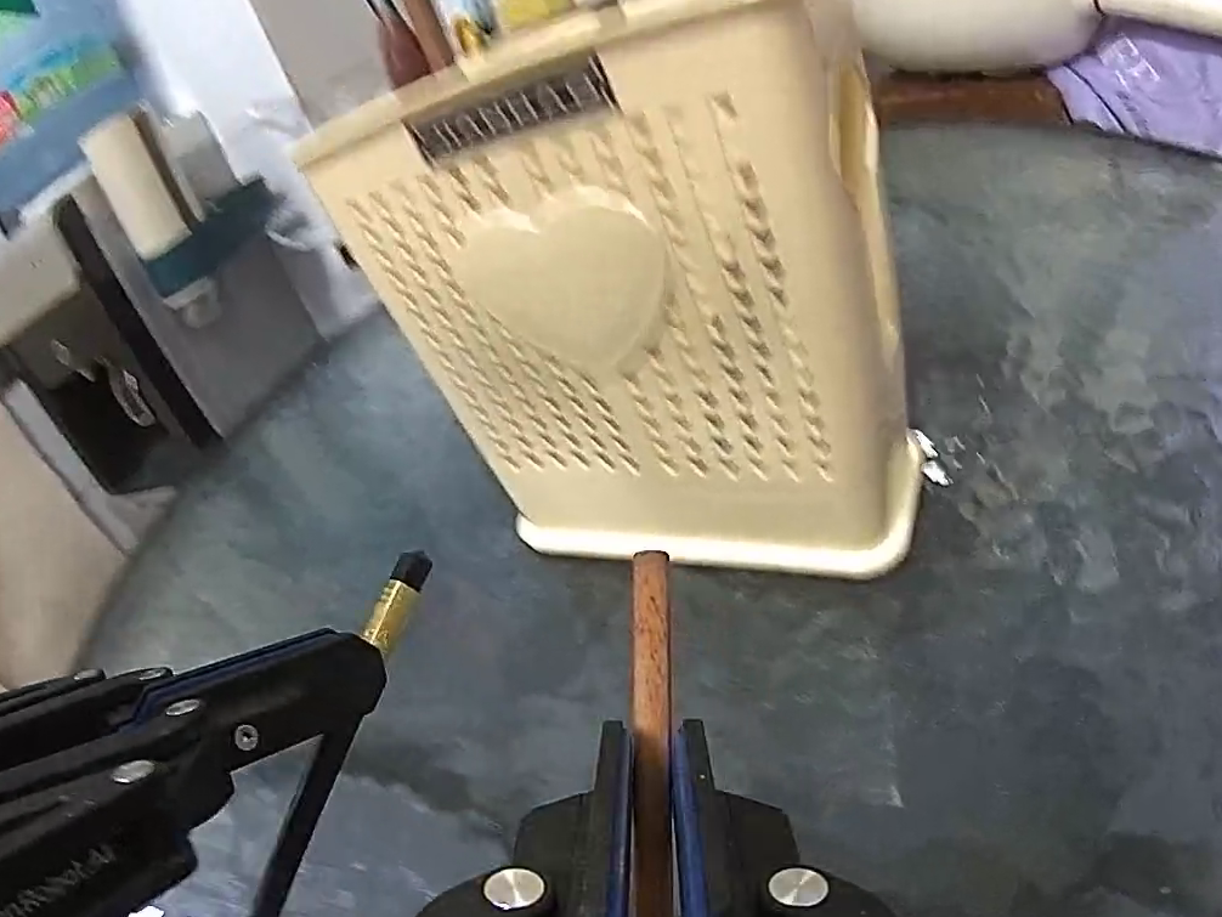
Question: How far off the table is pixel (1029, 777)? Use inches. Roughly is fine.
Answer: Pixel (1029, 777) is 0 inches above the table.

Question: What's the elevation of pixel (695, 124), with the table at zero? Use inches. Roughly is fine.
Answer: Measured up from the table, pixel (695, 124) is at 5 inches.

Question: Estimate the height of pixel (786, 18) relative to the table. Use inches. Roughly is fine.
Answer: Measured up from the table, pixel (786, 18) is at 6 inches.

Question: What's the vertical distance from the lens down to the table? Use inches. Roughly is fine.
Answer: The camera is 6 inches above the table.

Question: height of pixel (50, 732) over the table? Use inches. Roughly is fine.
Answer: Pixel (50, 732) is 4 inches above the table.

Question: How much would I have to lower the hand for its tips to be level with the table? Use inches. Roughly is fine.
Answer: The fingertips are 2 inches off the table.

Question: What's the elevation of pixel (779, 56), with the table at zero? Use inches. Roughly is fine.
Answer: Pixel (779, 56) is 6 inches above the table.

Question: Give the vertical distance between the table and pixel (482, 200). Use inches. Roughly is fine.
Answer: Pixel (482, 200) is 5 inches above the table.

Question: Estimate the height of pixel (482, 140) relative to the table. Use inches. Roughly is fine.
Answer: Relative to the table, the height of pixel (482, 140) is 6 inches.

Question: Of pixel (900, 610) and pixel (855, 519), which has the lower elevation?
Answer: Of pixel (900, 610) and pixel (855, 519), pixel (900, 610) is lower.

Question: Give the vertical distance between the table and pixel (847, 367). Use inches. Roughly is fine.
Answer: Measured up from the table, pixel (847, 367) is at 3 inches.

